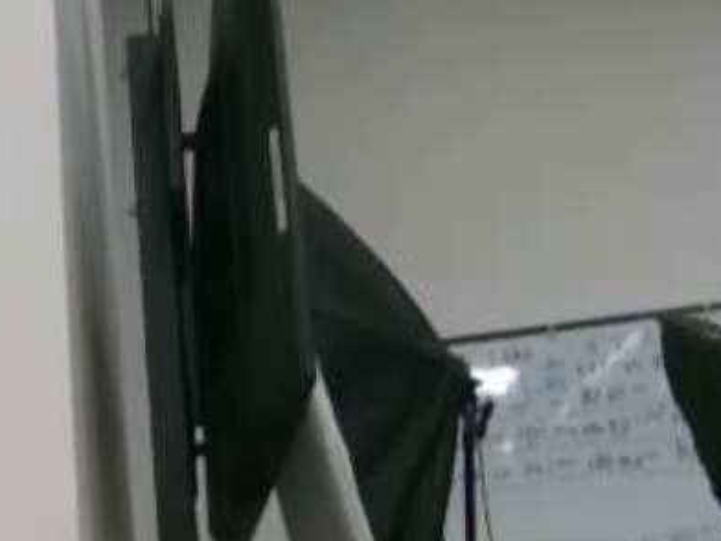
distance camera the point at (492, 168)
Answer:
Estimated at 3.19 m.
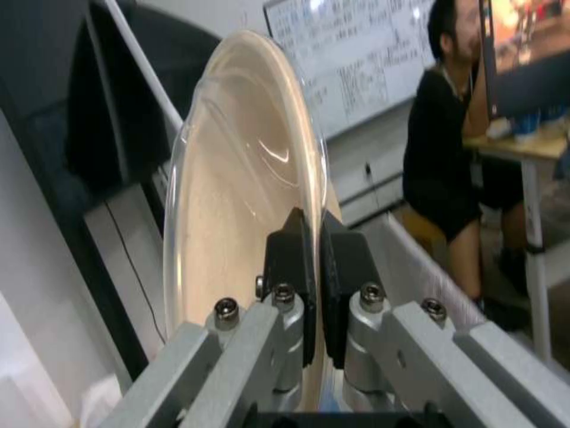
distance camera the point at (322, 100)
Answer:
Estimated at 2.31 m.
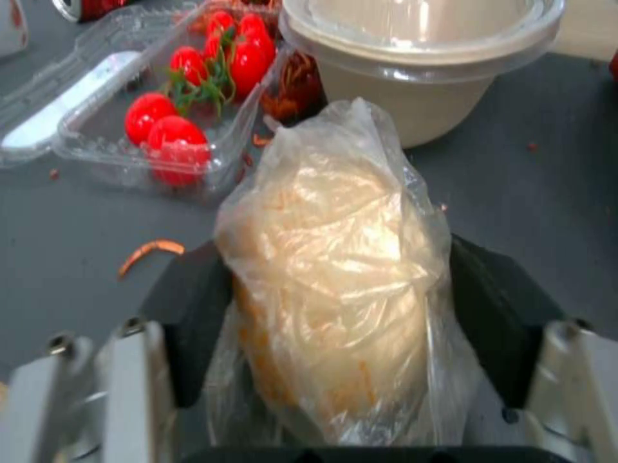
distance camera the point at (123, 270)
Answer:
Estimated at 0.15 m.
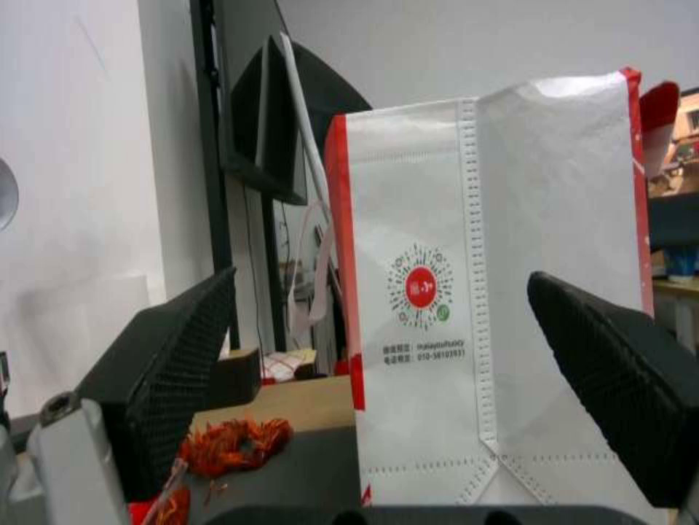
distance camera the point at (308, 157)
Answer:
Estimated at 1.27 m.
